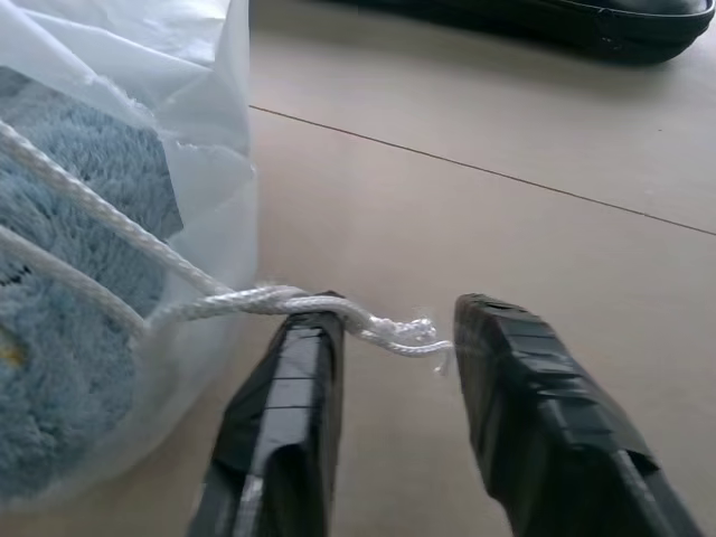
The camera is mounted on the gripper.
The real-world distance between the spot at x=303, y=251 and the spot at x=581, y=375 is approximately 4.5 inches.
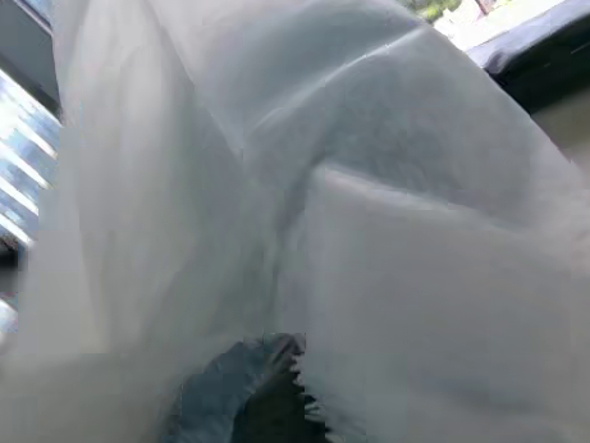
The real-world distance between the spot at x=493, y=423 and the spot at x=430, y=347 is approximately 0.5 inches.
